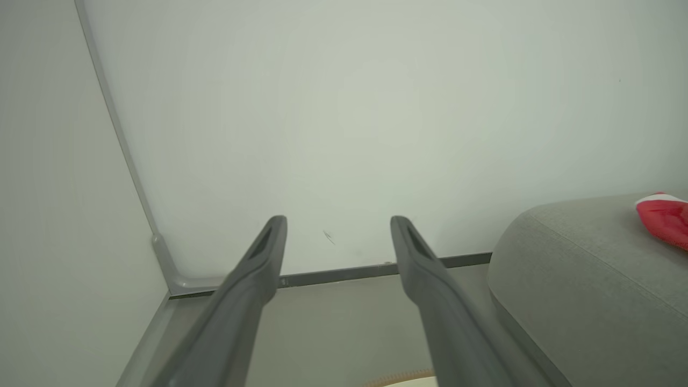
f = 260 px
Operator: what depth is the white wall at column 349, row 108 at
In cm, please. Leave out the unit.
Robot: 69
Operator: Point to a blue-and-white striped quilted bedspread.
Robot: not found
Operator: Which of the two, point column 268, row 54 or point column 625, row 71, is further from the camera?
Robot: point column 625, row 71
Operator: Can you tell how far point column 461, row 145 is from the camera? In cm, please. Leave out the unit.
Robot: 77
